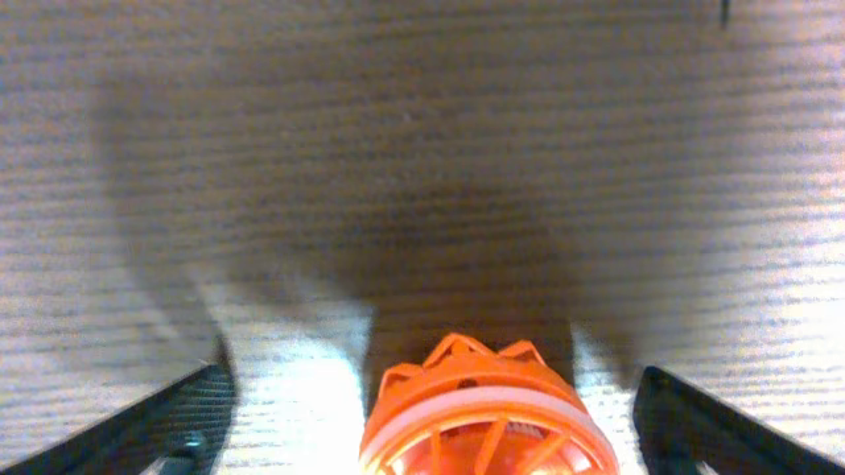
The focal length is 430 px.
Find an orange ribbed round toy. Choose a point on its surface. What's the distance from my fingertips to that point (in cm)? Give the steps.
Where the fingertips would meet: pixel (421, 390), depth ~ 9.5 cm
Orange ribbed round toy: pixel (479, 413), depth ~ 7.6 cm
Ahead = object depth - fingertip depth = 7.6 - 9.5 = -1.9 cm
Right of the fingertips ~ 1.1 cm
Down from the fingertips ~ -0.3 cm
Distance = sqrt(ahead**2 + right**2 + down**2) = sqrt((-1.9)**2 + 1.1**2 + (-0.3)**2) = 2.2 cm
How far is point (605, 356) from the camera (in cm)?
10.1
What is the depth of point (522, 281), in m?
0.094
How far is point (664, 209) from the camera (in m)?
0.090
